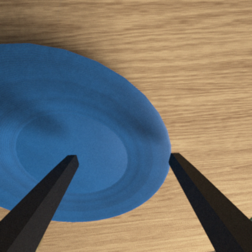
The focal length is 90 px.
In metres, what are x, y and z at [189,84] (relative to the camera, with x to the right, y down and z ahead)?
(0.067, -0.044, 0.099)

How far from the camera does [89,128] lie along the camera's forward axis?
109mm

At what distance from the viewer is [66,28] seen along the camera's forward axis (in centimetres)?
7.4

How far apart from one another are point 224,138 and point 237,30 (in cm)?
12.4

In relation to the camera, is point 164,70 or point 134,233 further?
point 134,233

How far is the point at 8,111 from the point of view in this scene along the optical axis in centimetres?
9.0

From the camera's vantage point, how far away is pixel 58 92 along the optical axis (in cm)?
8.3

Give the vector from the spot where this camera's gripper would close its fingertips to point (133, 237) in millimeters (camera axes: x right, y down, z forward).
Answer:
(25, 299, 182)

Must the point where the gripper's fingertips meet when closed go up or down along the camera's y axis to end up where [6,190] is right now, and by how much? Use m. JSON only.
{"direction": "down", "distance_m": 0.058}

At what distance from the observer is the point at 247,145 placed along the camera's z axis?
0.143m

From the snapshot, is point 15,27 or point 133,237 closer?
point 15,27

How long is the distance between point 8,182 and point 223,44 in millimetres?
298

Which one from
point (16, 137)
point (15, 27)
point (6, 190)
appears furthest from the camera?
point (6, 190)

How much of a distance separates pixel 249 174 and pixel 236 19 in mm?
247

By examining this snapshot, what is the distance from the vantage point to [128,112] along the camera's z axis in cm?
9.2

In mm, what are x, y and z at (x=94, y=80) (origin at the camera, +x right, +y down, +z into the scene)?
(-25, -37, 75)

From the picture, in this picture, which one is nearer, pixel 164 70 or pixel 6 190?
pixel 164 70

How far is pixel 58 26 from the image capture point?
74mm

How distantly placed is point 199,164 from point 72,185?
0.212 meters

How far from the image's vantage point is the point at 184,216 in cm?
23.5

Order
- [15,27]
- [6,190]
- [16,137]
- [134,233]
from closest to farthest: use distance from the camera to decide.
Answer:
[15,27] → [16,137] → [6,190] → [134,233]

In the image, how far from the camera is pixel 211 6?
0.244ft

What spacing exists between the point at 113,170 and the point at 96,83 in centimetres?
12.3

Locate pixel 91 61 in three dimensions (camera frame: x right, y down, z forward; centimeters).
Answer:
(-2.5, -4.6, 6.6)

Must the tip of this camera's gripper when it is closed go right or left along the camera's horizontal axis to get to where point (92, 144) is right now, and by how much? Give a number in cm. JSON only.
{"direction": "left", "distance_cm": 4.1}

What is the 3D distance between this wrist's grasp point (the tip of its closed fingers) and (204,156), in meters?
0.139
